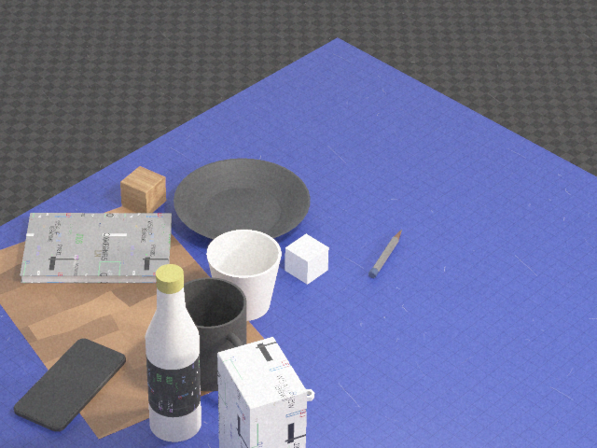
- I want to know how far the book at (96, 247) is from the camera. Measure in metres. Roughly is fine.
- 2.2 m.
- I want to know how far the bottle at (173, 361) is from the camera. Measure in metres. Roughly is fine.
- 1.9 m.
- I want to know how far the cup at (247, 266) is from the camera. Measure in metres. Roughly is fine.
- 2.2 m.
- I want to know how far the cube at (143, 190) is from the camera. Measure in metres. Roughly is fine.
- 2.3 m.
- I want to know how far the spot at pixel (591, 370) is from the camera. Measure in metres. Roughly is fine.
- 2.1 m.
